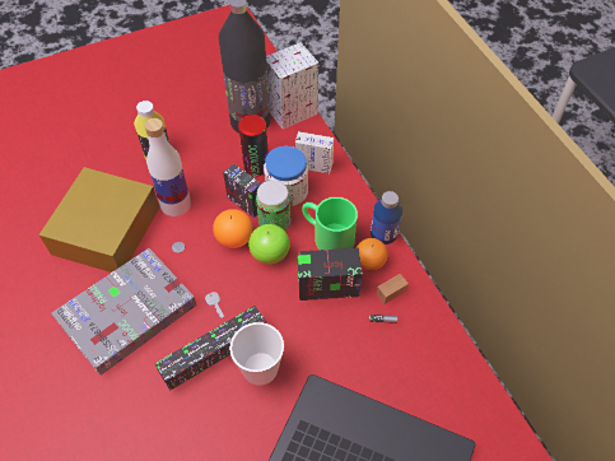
Q1. Depth reading at the jar @ (288, 171) in cm?
A1. 131 centimetres.

Q2. Depth reading at the box @ (101, 220) in cm?
A2. 128 centimetres.

Q3. Depth reading at pixel (242, 186) in cm?
A3. 130 centimetres.

Q4. Depth reading at the cup @ (257, 352) in cm?
A4. 119 centimetres.

Q5. Depth reading at pixel (336, 278) in cm?
A5. 120 centimetres.

Q6. Depth reading at pixel (241, 102) in cm?
A6. 140 centimetres.

